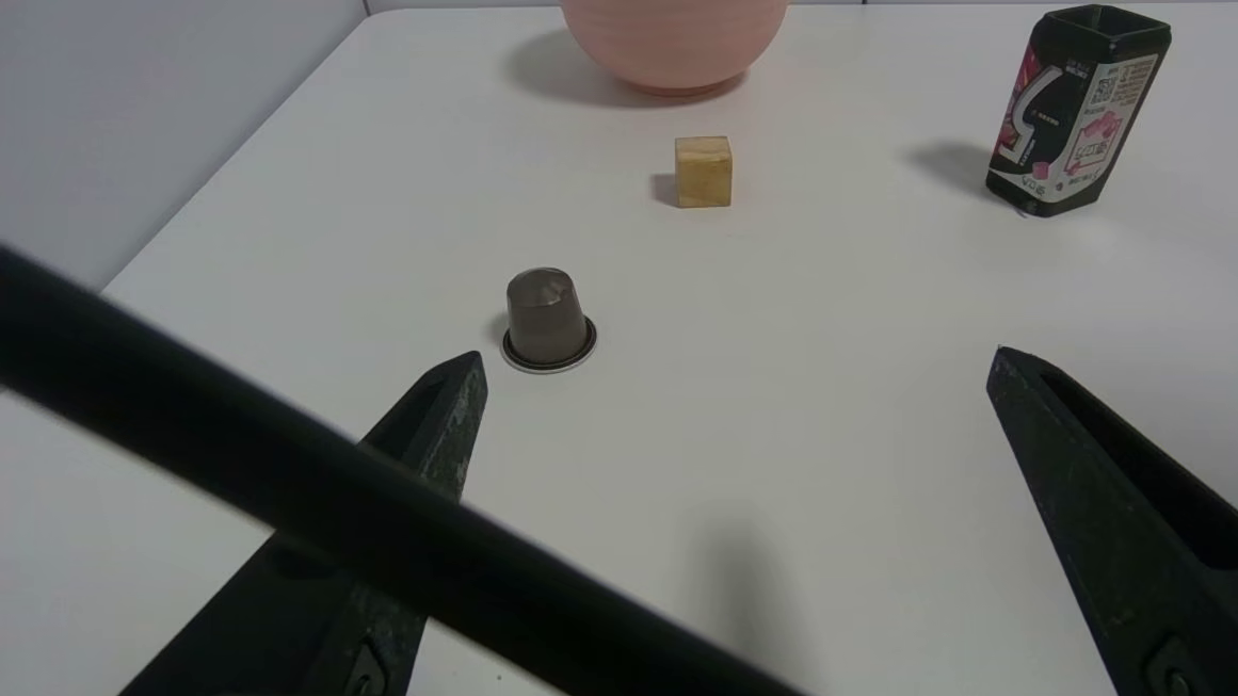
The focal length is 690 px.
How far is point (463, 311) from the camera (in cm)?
27.6
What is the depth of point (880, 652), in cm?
17.6
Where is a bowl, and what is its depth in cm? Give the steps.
Location: (675, 46)
Edges: (582, 47), (766, 47)
Apparent size = 766 - 582 = 184 px
Actual size ~ 10.5 cm
Distance from the camera = focal length * actual size / apparent size = 690 * 10.5 / 184 = 39.4 cm
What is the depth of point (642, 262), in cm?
29.8
